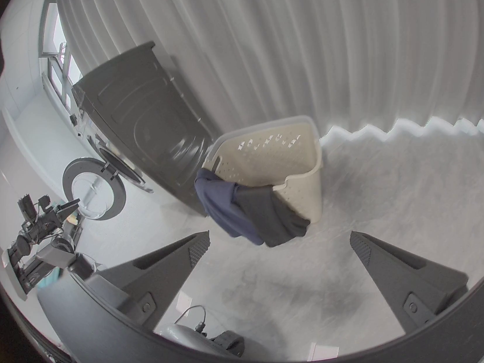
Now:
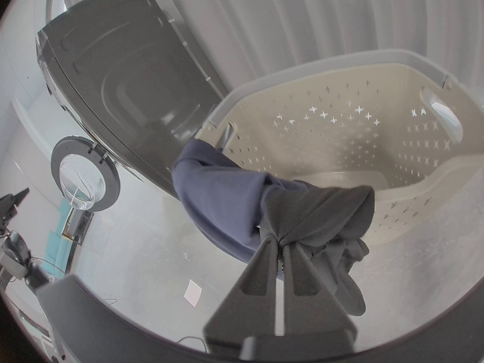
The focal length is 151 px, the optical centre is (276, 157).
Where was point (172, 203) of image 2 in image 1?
[170, 210]
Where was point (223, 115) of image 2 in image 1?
[214, 152]
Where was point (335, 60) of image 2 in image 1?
[272, 122]
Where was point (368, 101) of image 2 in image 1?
[293, 142]
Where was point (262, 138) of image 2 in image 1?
[236, 162]
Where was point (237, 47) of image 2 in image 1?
[218, 91]
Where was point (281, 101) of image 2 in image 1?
[246, 143]
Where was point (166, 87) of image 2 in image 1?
[173, 129]
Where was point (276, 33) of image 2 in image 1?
[245, 85]
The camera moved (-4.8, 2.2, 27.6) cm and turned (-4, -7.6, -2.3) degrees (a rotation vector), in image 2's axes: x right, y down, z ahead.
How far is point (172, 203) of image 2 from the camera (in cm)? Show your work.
In image 1: (170, 210)
Lens distortion: too large to triangulate
Depth by eye ≈ 72.8 cm
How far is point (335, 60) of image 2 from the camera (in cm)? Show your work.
In image 1: (272, 122)
Lens distortion: too large to triangulate
Depth by eye ≈ 24.0 cm
